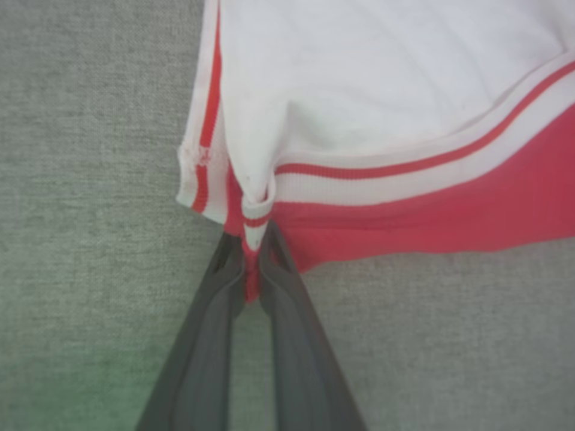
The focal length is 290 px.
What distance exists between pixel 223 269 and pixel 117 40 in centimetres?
8.4

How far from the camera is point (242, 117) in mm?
91

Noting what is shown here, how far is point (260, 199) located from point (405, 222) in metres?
0.05

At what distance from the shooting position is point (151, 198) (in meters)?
0.09

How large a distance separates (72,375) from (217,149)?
0.08 m

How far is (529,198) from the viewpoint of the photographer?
11.5 cm

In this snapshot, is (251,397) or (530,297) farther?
(530,297)

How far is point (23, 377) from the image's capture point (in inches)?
3.16

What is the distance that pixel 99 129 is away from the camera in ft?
0.29

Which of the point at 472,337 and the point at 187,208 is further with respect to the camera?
the point at 472,337

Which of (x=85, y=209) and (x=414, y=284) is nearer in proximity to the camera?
(x=85, y=209)

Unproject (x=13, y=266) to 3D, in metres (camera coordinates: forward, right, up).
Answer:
(0.081, -0.082, -0.015)

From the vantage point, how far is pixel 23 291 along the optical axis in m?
0.08

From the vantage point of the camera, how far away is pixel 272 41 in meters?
0.10

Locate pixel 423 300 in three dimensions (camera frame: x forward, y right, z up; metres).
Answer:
(0.109, 0.048, -0.030)

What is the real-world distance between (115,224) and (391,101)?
0.326ft

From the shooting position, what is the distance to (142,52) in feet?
0.30

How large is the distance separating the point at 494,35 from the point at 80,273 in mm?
169

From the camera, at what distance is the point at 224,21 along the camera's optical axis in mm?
94

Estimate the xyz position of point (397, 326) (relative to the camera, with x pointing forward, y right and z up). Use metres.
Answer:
(0.107, 0.038, -0.039)
